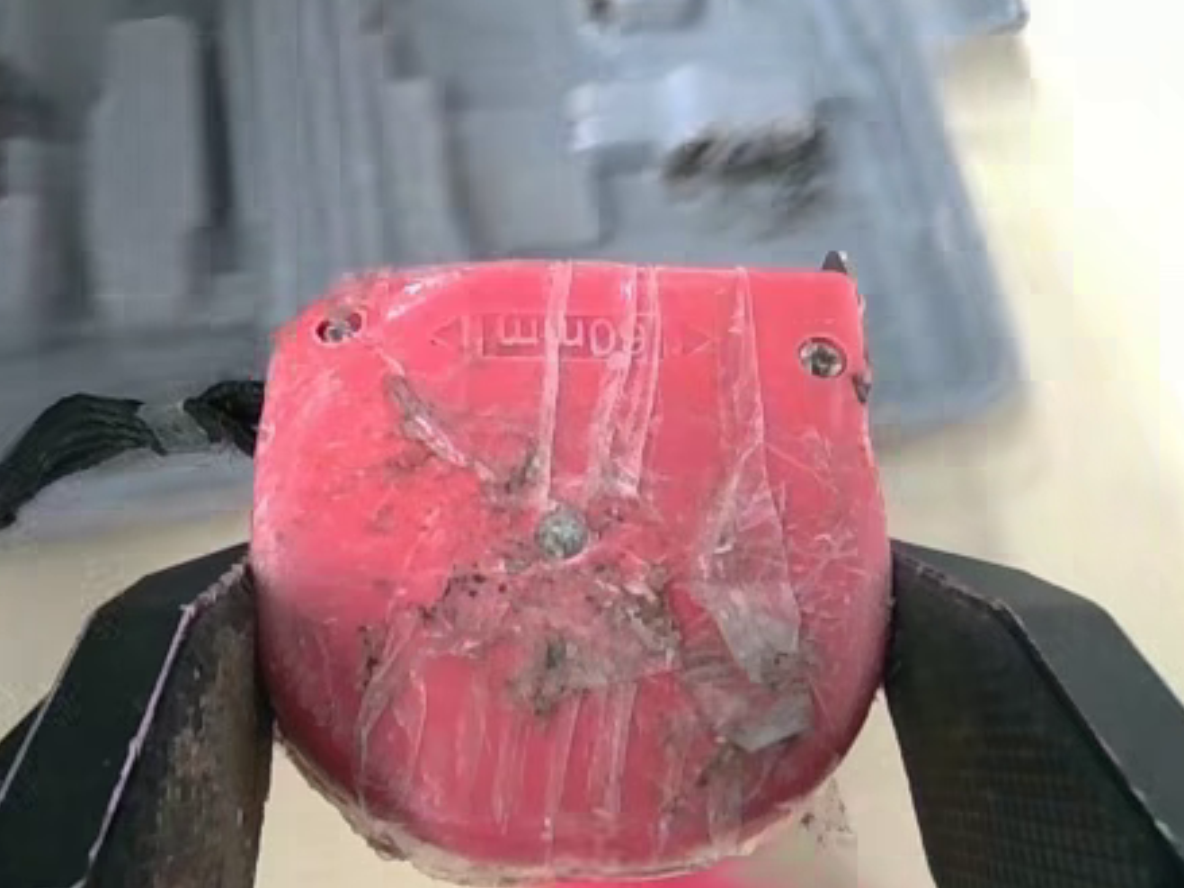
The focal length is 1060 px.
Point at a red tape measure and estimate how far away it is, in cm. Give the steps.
Pixel: (567, 565)
Endpoints: (254, 572), (888, 572)
Apparent size = 888 - 254 = 634 px
Physical size ≈ 5.5 cm
Depth = focal length × physical size / apparent size = 1060 × 5.5 / 634 = 9.2 cm
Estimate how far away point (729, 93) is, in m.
0.213
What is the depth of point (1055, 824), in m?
0.067
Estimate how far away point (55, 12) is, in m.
0.209
